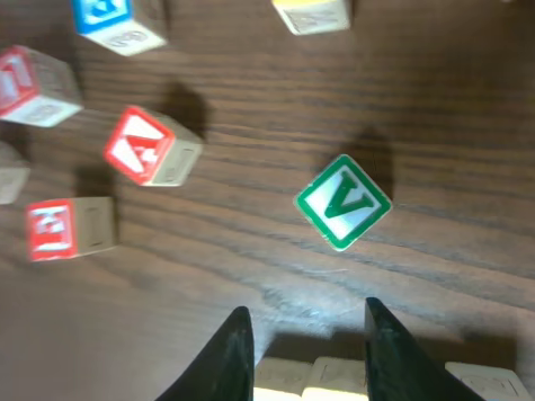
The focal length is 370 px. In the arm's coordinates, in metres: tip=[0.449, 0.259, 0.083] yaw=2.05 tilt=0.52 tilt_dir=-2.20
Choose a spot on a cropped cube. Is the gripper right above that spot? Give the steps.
Cropped cube: at (71, 223)
Spot straight below the gripper: (341, 277)
Offset right in the picture ~ -0.132 m
Offset up in the picture ~ 0.025 m
Picture right, in the arm's axes = (cos(yaw), sin(yaw)) = (cos(2.05), sin(2.05)) = (-0.461, 0.887)
Picture up, in the arm's axes = (-sin(yaw), cos(yaw)) = (-0.887, -0.461)
Move = offset right * picture right + offset up * picture up = -0.132 * (-0.461, 0.887) + 0.025 * (-0.887, -0.461) = (0.039, -0.129) m
New position = tip + move = (0.449, 0.259) + (0.039, -0.129) = (0.488, 0.130) m
Distance to move = sqrt(0.039**2 + (-0.129)**2) = 0.135 m
Lined up (within 0.02 m)? 0.135 >= 0.02, so no
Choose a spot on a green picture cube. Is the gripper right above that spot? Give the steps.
Green picture cube: at (341, 202)
Spot straight below the gripper: (341, 277)
Offset right in the picture ~ 0.004 m
Offset up in the picture ~ 0.036 m
Picture right, in the arm's axes = (cos(yaw), sin(yaw)) = (cos(2.05), sin(2.05)) = (-0.461, 0.887)
Picture up, in the arm's axes = (-sin(yaw), cos(yaw)) = (-0.887, -0.461)
Move = offset right * picture right + offset up * picture up = 0.004 * (-0.461, 0.887) + 0.036 * (-0.887, -0.461) = (-0.034, -0.013) m
New position = tip + move = (0.449, 0.259) + (-0.034, -0.013) = (0.415, 0.246) m
Distance to move = sqrt((-0.034)**2 + (-0.013)**2) = 0.036 m
Lined up (within 0.02 m)? 0.036 >= 0.02, so no
